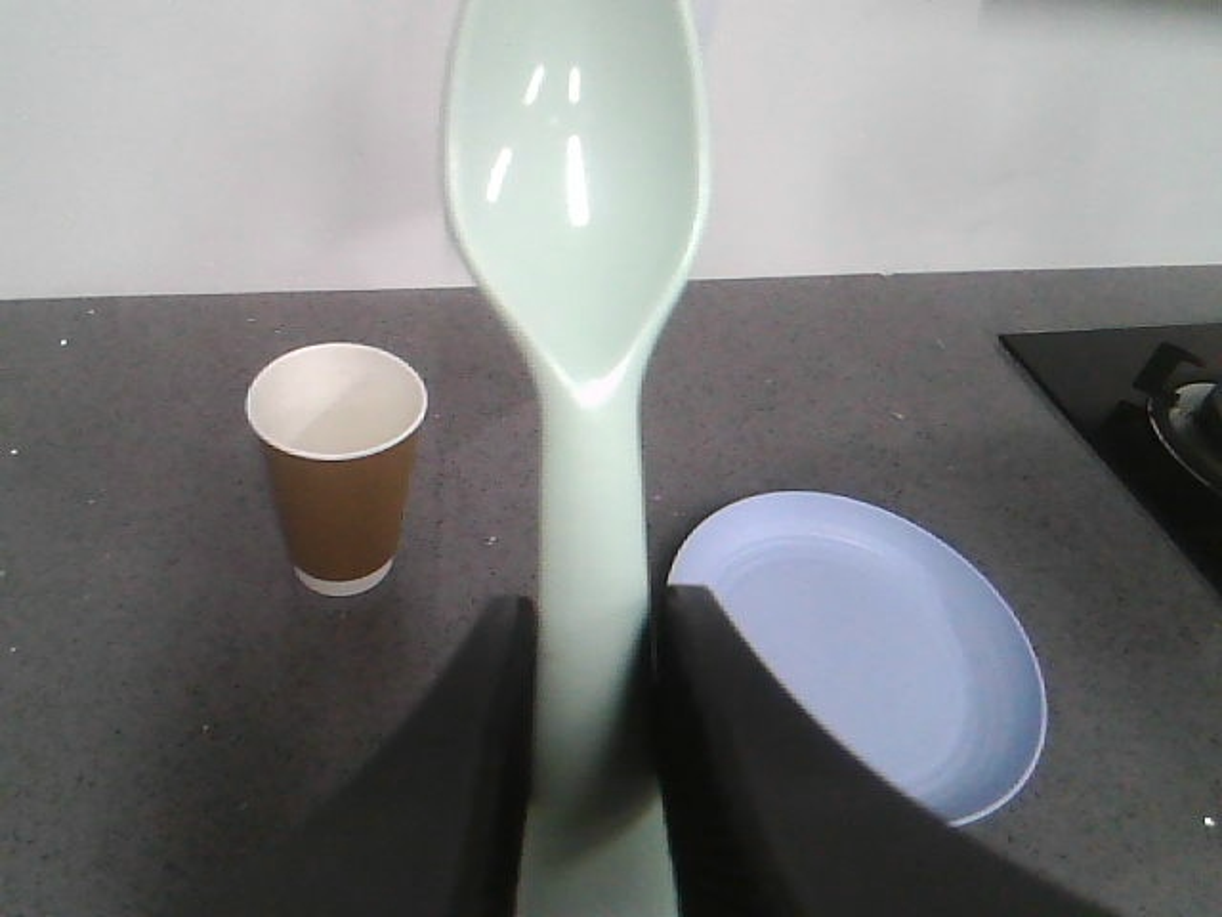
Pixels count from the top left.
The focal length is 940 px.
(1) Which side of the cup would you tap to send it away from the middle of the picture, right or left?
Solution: Right.
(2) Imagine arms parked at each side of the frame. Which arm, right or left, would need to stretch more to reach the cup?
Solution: Right.
